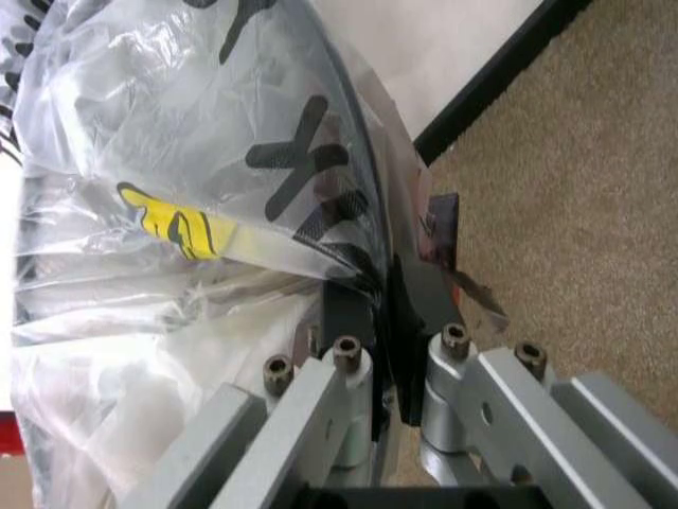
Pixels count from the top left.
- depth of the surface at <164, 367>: 157 millimeters
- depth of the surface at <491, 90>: 452 millimeters
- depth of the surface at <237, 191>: 112 millimeters
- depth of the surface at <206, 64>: 121 millimeters
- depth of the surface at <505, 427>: 70 millimeters
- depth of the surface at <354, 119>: 107 millimeters
